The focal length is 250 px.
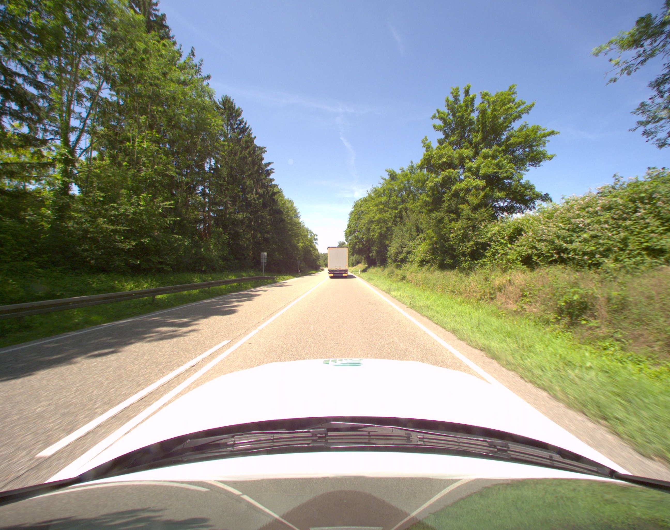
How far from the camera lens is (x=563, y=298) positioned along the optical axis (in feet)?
19.1

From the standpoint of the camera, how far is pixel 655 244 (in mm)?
6132

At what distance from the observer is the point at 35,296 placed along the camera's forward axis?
8.33 m

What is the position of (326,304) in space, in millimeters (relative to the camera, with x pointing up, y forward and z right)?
(-1638, 10160, -531)

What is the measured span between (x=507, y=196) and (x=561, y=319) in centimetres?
1045

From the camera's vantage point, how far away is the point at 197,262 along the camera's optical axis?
20.6 meters

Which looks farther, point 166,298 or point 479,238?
point 479,238

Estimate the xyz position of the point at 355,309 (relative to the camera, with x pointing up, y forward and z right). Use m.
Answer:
(-1.63, 9.07, 0.55)

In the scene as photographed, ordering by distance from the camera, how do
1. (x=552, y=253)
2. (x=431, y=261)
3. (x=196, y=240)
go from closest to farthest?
(x=552, y=253)
(x=431, y=261)
(x=196, y=240)

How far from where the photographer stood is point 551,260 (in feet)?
29.2

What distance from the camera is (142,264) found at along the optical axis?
14.0 m

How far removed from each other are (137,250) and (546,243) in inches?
764

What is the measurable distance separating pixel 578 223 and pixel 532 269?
2.21 m

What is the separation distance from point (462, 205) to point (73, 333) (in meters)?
15.8

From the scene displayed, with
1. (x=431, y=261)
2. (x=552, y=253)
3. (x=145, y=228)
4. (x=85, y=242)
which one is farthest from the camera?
(x=431, y=261)

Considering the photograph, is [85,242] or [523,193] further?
[523,193]

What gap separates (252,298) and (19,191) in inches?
600

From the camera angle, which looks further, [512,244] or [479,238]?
[479,238]

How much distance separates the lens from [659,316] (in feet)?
15.2

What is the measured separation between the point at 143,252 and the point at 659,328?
20.3 metres

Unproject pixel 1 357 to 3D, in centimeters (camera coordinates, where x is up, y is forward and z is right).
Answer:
(-164, 444, -600)

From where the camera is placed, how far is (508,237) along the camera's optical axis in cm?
1206

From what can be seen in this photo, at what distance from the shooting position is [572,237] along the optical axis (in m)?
8.29
